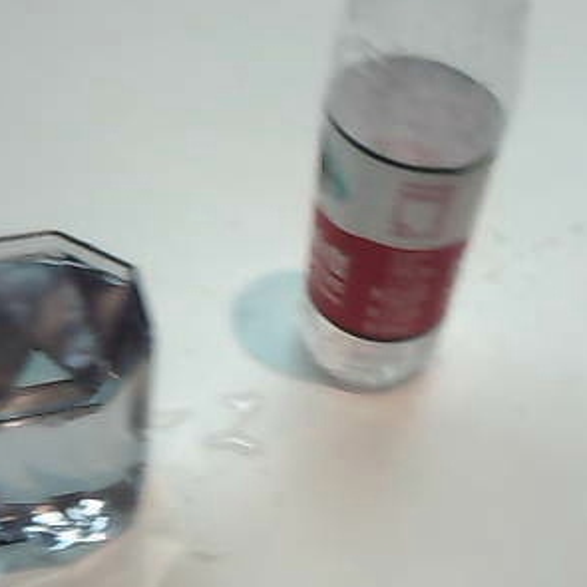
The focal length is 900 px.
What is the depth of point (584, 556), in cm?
36.8
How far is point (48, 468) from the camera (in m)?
0.292
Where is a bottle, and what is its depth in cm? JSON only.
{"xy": [428, 56], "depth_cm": 29.1}
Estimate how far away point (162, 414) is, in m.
0.394
